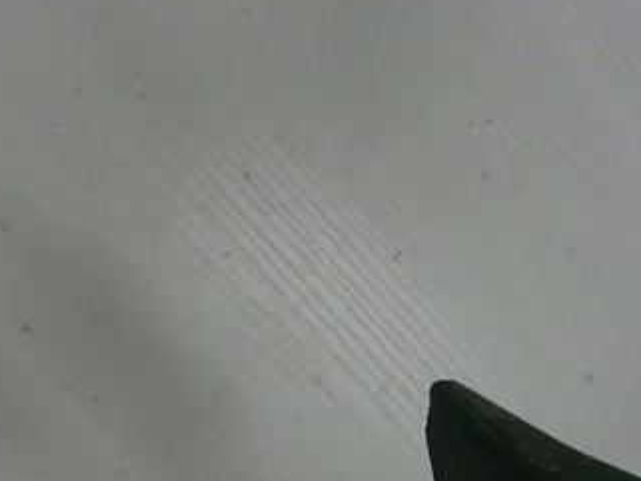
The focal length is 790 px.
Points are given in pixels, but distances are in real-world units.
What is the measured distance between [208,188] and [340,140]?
5.0 centimetres

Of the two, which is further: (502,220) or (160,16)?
(502,220)

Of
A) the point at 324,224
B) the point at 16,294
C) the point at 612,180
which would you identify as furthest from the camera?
the point at 612,180

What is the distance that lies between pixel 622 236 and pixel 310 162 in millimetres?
121

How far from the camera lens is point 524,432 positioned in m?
0.117

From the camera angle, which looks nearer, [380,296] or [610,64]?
[380,296]

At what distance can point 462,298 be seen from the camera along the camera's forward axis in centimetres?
29.1

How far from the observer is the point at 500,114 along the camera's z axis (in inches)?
11.71

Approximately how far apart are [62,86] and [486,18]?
152mm

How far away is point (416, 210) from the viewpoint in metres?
0.288

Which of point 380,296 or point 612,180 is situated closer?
point 380,296

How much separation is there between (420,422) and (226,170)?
0.113 metres

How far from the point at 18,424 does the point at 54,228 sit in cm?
6.7

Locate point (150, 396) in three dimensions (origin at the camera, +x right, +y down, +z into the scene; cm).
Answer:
(-5.8, 5.3, 26.3)

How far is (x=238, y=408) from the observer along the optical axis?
27.0cm

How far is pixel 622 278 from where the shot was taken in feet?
1.003

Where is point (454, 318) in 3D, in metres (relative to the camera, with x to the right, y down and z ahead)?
(0.047, 0.028, 0.290)

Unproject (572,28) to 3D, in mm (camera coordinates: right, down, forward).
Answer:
(91, -77, 306)

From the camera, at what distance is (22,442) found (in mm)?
252

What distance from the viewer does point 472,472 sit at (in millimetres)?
122

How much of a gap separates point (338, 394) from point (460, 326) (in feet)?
0.167

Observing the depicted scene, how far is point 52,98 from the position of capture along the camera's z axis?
260 millimetres

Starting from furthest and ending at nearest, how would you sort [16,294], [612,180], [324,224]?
[612,180] > [324,224] > [16,294]
